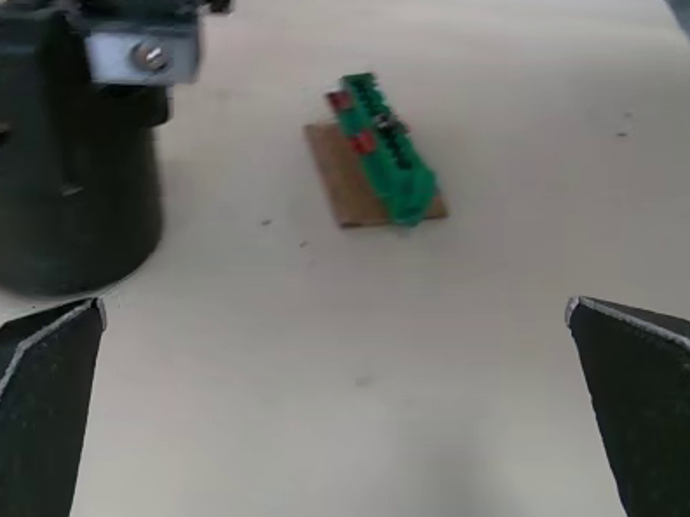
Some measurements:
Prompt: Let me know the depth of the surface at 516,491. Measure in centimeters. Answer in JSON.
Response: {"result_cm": 12.1}

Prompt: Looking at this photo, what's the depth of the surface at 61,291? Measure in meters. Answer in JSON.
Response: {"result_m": 0.140}

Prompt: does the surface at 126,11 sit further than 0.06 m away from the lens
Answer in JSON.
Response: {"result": true}

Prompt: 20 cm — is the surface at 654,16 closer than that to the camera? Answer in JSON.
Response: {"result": false}

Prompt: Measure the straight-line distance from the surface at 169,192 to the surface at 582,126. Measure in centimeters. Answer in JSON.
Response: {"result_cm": 12.1}

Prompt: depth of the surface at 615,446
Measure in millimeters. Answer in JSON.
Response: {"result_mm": 92}

